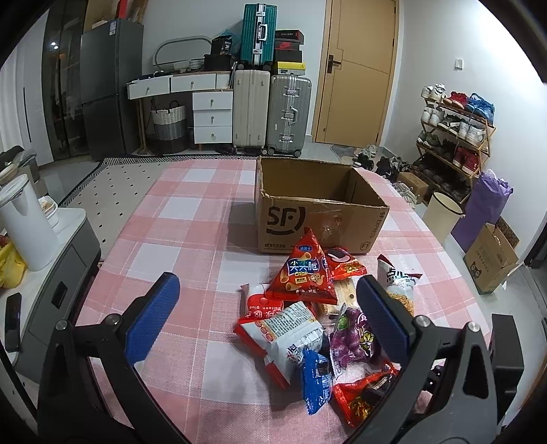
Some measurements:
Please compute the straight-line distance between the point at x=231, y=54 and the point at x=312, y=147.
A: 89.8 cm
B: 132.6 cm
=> B
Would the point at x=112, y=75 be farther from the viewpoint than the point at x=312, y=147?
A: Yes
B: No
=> B
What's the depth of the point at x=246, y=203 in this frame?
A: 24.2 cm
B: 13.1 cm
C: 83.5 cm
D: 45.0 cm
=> D
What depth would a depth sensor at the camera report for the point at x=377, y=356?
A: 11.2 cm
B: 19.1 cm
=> B
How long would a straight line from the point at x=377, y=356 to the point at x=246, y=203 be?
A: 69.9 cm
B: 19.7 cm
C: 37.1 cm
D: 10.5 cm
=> C
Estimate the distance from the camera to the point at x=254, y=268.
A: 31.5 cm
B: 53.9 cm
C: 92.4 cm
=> A
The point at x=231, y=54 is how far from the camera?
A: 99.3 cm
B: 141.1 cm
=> B
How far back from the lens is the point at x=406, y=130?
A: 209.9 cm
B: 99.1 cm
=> A
